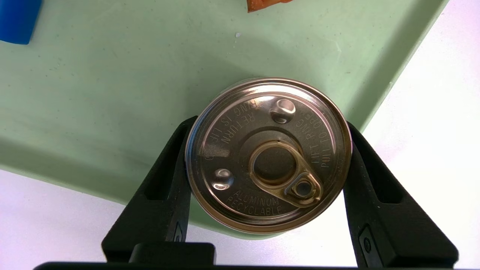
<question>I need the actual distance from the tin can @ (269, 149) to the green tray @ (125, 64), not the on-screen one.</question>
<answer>3 inches</answer>
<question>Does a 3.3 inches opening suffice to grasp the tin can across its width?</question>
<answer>yes</answer>
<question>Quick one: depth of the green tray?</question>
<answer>4 inches</answer>
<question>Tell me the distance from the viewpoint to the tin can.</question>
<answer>4 inches</answer>
